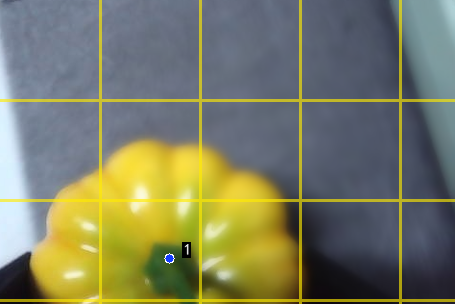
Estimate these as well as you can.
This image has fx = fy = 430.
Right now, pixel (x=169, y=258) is 0.030 meters from the gripper tips.
